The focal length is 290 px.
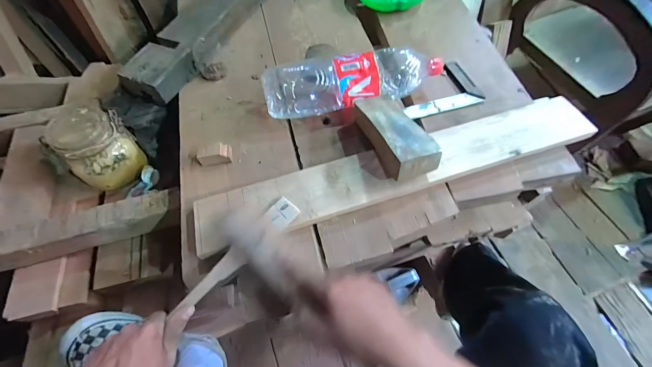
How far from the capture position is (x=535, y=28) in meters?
1.11

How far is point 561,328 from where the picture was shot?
344 mm

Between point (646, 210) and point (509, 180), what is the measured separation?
1169 millimetres

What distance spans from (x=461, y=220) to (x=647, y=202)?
1.16m

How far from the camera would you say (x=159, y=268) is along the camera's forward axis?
0.51 metres

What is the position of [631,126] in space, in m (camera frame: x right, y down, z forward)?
(1.258, -0.236, 1.213)

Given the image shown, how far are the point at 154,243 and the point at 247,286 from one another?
0.24 m

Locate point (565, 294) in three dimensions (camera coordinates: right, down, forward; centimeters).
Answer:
(81.0, 37.6, 99.8)

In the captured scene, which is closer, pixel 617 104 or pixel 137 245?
pixel 137 245

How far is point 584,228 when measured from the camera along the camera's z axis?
1086 millimetres

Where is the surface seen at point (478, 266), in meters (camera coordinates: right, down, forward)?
(0.255, 0.139, 0.492)

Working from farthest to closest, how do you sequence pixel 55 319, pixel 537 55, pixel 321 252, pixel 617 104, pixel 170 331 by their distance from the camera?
pixel 537 55
pixel 617 104
pixel 55 319
pixel 321 252
pixel 170 331

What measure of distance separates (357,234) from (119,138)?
17.84 inches

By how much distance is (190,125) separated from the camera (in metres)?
0.53

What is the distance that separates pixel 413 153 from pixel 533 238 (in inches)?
37.40

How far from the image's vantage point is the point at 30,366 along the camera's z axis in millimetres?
472

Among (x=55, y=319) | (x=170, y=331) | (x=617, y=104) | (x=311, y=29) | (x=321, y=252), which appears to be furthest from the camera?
(x=617, y=104)

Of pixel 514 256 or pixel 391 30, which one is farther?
pixel 514 256

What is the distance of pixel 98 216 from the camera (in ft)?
1.56

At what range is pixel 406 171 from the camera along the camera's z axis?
0.41 m

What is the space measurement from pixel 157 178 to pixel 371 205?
16.76 inches

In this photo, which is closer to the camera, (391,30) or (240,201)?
(240,201)

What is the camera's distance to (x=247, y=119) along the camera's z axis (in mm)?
532
